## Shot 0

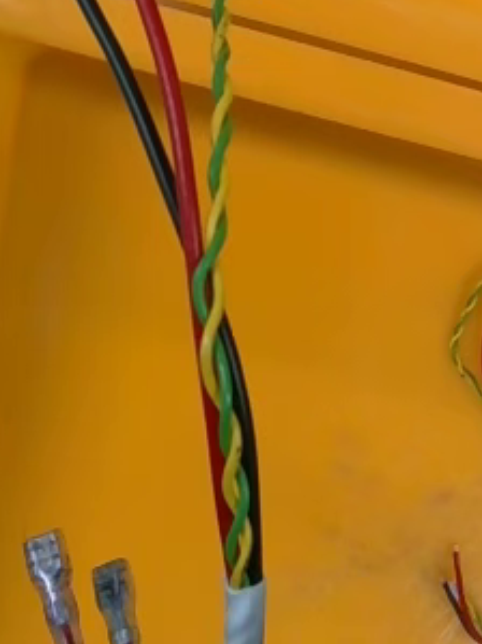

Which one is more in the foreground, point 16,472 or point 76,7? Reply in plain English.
Point 76,7 is closer.

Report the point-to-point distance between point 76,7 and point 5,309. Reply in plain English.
approx 12.0 cm

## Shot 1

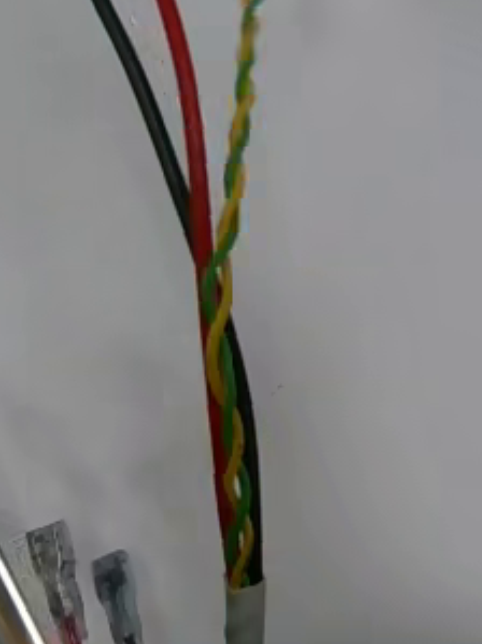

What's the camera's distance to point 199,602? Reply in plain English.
Point 199,602 sits about 19.1 cm away.

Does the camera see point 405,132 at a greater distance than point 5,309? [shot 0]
Nope

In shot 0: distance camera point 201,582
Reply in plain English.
I'd estimate 30.3 cm.

